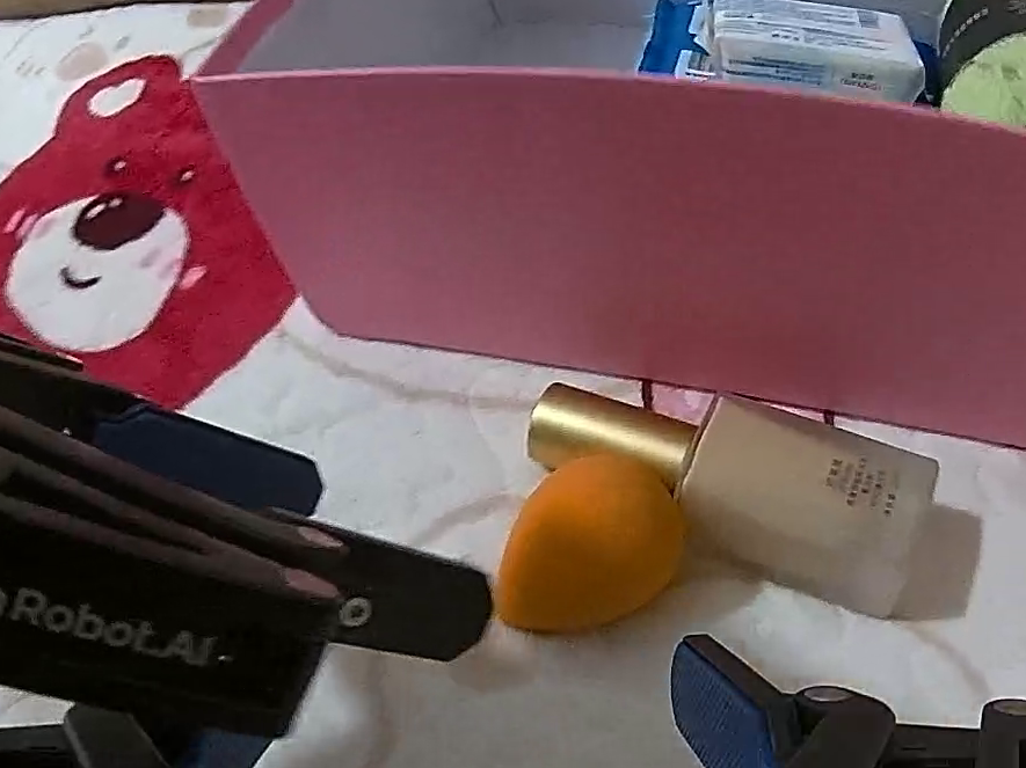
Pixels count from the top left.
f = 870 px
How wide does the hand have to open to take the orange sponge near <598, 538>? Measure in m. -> 0.042 m
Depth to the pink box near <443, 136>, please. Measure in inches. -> 7.8 in
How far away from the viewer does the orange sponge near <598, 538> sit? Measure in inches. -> 8.0 in
